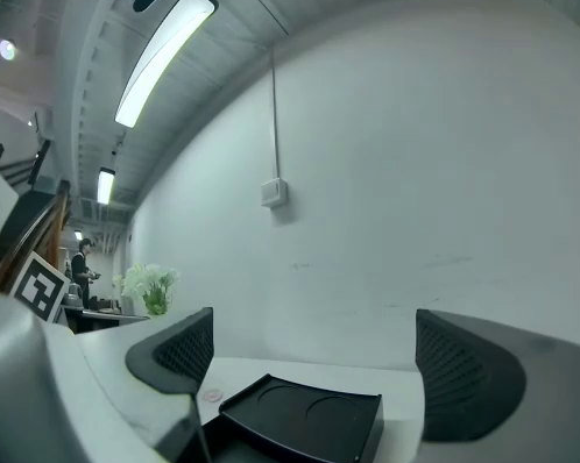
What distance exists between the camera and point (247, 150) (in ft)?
2.769

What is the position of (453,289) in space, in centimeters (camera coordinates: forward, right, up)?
(30.8, 38.7, -14.1)

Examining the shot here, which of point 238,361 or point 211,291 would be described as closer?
point 238,361

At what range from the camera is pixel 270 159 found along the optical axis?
726 mm

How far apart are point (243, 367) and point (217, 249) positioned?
0.562m

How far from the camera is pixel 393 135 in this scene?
1.434 feet

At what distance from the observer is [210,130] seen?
1198mm

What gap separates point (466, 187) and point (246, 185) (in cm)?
81.5

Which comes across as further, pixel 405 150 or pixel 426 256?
pixel 405 150

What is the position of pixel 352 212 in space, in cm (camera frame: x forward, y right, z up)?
(49.1, 18.1, 5.7)

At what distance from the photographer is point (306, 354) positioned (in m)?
0.513

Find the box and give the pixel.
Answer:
(296,414)

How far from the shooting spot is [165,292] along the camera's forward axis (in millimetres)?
443

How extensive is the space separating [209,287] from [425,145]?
1107 millimetres

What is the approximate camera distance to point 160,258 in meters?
1.525

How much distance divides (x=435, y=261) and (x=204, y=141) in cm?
155.2

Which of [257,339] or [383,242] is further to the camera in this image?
[257,339]

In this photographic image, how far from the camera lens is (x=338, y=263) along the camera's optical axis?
49.7 cm
